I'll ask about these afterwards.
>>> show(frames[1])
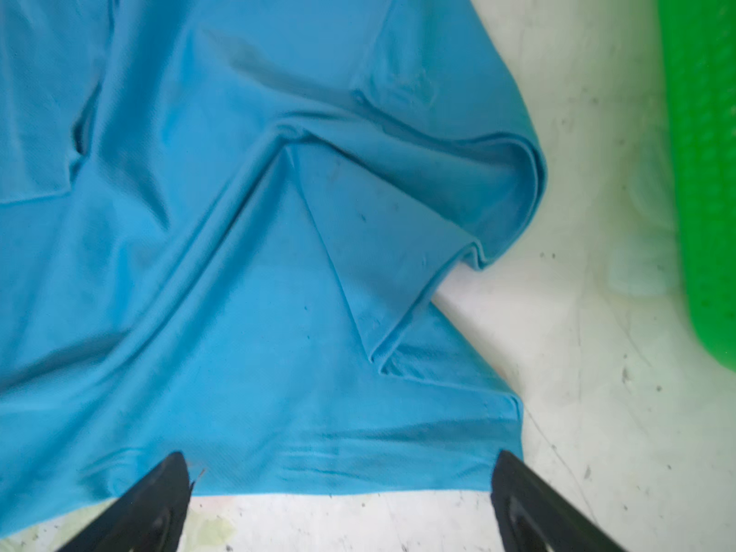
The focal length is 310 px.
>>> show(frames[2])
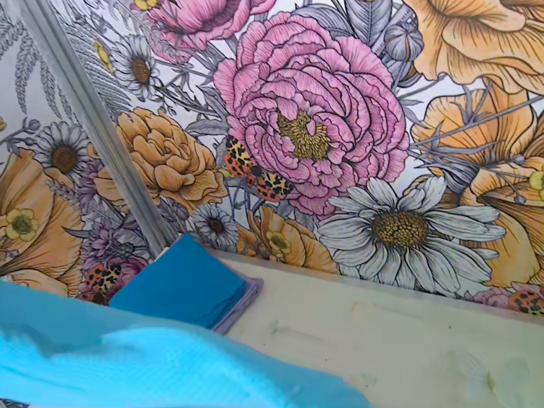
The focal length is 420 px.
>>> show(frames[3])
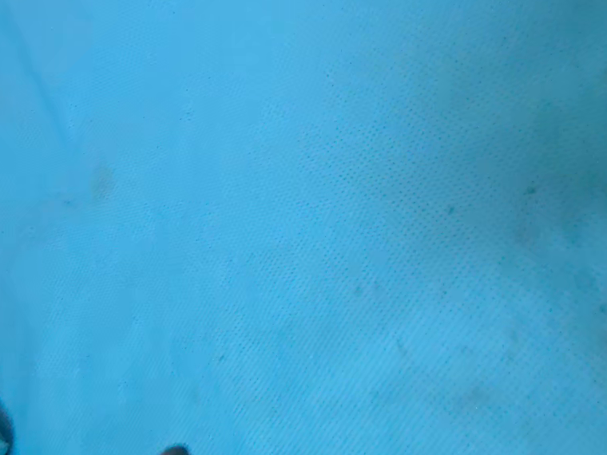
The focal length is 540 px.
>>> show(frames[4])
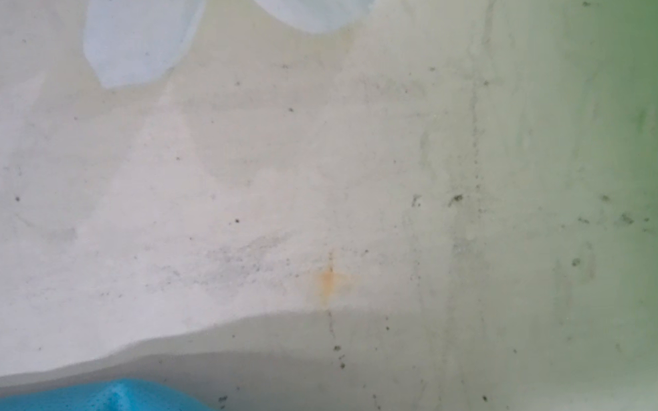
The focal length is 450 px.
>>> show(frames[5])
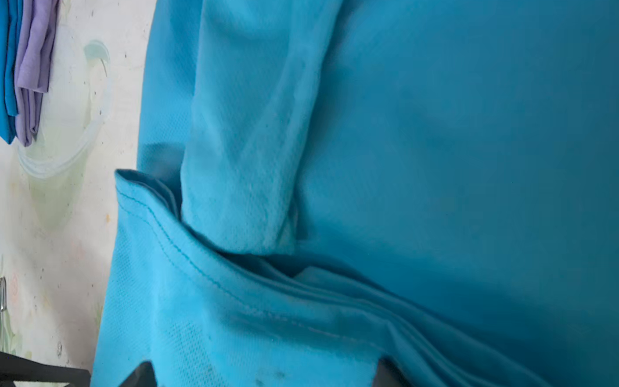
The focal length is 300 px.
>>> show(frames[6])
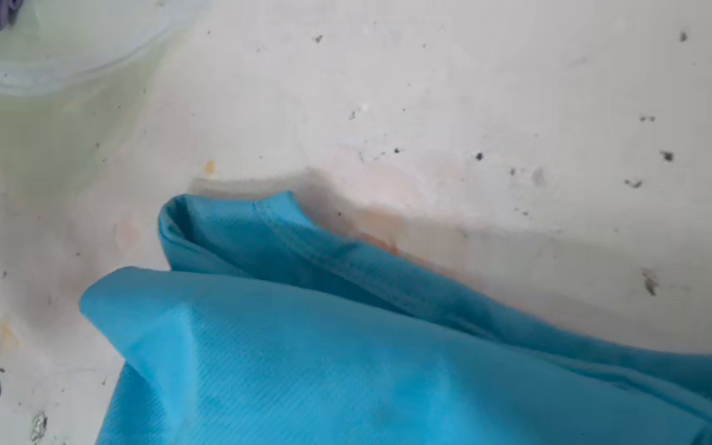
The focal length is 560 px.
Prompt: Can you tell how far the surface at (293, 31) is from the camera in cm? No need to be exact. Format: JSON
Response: {"result_cm": 22}

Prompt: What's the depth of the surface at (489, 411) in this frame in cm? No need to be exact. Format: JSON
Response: {"result_cm": 13}

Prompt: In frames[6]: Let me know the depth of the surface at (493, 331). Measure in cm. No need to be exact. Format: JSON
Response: {"result_cm": 16}

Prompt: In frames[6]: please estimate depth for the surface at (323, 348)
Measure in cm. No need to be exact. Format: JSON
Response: {"result_cm": 15}

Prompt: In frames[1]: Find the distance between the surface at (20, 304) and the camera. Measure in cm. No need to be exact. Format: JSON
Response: {"result_cm": 19}

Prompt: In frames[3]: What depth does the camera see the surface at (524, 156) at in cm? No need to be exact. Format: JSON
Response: {"result_cm": 12}

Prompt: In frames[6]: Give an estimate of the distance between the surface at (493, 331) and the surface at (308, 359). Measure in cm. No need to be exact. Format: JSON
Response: {"result_cm": 5}

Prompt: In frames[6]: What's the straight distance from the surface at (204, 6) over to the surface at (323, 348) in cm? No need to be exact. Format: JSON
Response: {"result_cm": 17}

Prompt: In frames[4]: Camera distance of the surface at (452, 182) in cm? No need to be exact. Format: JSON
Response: {"result_cm": 13}

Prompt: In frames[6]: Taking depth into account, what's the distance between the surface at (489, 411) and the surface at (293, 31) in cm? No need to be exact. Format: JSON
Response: {"result_cm": 15}

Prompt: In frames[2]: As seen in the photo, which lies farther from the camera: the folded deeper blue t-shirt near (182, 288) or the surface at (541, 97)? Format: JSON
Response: {"result": "folded deeper blue t-shirt near (182, 288)"}

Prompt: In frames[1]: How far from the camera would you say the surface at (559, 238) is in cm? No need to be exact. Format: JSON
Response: {"result_cm": 18}

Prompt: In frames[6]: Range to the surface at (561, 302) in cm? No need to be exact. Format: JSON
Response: {"result_cm": 15}

